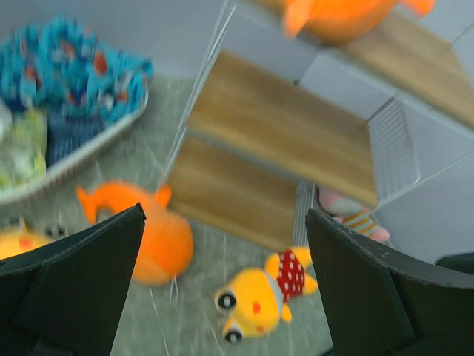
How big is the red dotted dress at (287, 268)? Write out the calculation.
Physical size ≈ 7.8 cm
Edges: (282, 253), (297, 294)
Apparent size = √((297 − 282)² + (294 − 253)²) = 44 px
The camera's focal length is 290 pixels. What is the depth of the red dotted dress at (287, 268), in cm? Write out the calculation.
Depth = focal length × physical size ÷ apparent size = 290 × 7.8 ÷ 44 = 51.4 cm
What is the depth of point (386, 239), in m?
0.643
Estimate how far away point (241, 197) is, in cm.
62.6
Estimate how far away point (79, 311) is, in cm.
9.0
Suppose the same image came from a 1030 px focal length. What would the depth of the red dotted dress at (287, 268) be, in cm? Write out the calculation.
Depth = focal length × physical size ÷ apparent size = 1030 × 7.8 ÷ 44 = 182.6 cm
